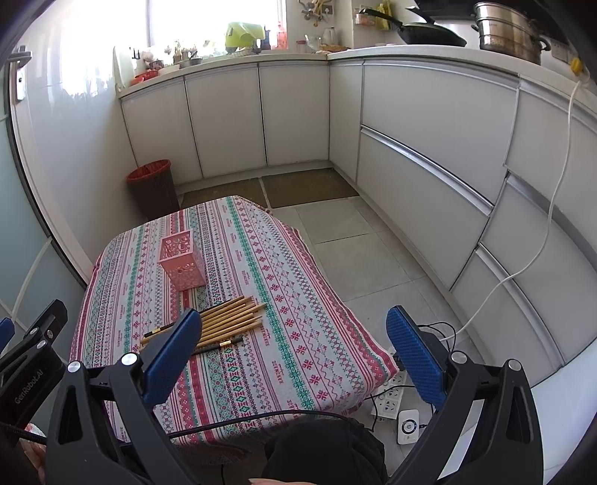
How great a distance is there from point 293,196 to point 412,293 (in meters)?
0.780

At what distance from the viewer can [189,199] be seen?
125.8 cm

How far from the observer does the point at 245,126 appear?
114.1 centimetres

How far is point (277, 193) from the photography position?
4.108 feet

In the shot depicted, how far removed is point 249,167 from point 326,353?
1.221 meters

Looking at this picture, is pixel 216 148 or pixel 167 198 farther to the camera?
pixel 216 148

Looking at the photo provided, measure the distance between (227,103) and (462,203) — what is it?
3.837ft

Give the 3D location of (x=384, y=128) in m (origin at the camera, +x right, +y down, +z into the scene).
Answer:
(0.346, -0.457, 0.756)

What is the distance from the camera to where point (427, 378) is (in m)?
0.065

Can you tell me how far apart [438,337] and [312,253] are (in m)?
0.556

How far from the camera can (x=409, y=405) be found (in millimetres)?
434

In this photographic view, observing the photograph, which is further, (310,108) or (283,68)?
(310,108)

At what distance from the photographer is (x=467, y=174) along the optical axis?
45.2 cm

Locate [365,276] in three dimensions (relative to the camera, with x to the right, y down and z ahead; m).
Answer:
(0.253, 0.105, 0.789)

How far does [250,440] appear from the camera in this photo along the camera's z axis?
0.817 feet

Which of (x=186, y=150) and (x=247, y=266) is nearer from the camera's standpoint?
(x=247, y=266)

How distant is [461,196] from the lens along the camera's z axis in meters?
0.493

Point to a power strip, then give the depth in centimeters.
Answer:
(390,396), 45.0 centimeters
